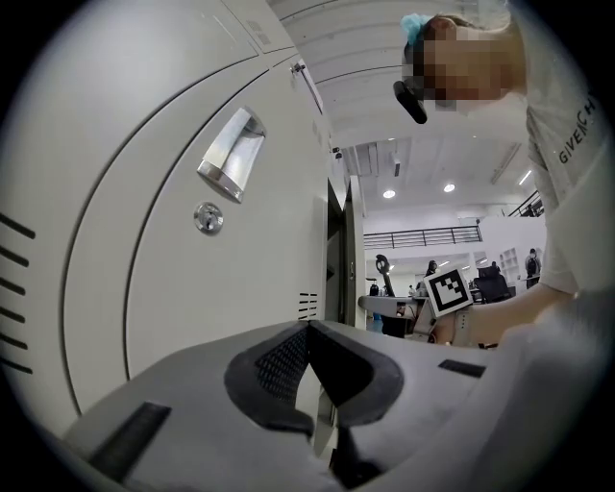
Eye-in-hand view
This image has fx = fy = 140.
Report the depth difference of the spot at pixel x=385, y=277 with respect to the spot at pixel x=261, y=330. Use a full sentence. Depth-wise, the spot at pixel x=385, y=277 exceeds the spot at pixel x=261, y=330 by 1228 millimeters.
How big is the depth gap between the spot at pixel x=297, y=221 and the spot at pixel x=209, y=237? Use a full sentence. The depth offset of the spot at pixel x=297, y=221 relative to the spot at pixel x=209, y=237 is 118 millimeters.
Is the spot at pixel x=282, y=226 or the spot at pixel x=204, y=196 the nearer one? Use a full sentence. In the depth comparison of the spot at pixel x=282, y=226 and the spot at pixel x=204, y=196, the closer one is the spot at pixel x=204, y=196.
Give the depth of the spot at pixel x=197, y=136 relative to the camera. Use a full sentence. The camera sees the spot at pixel x=197, y=136 at a depth of 72 millimeters.
